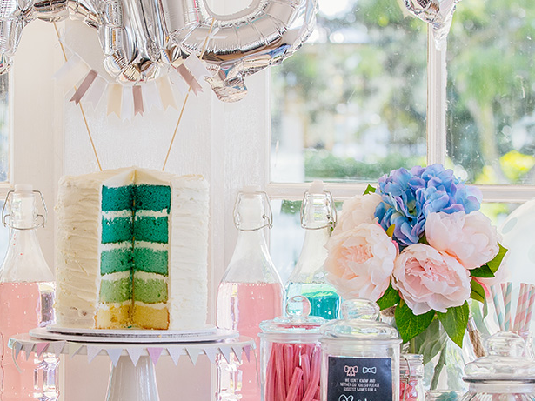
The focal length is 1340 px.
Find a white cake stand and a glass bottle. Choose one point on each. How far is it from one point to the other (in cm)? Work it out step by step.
White cake stand: at (130, 384), depth ≈ 168.7 cm
Glass bottle: at (19, 317), depth ≈ 186.7 cm
Difference in the image plane ≈ 17.5 cm
Depth difference = 186.7 - 168.7 = 18.0 cm
Total distance = sqrt(difference in the image plane^2 + depth difference^2) = sqrt(17.5^2 + 18.0^2) = 25.1 cm
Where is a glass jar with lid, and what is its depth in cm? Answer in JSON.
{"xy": [356, 376], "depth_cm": 157.8}
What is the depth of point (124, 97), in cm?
196.5
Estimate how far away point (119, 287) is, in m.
1.758
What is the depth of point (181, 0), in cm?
172.0
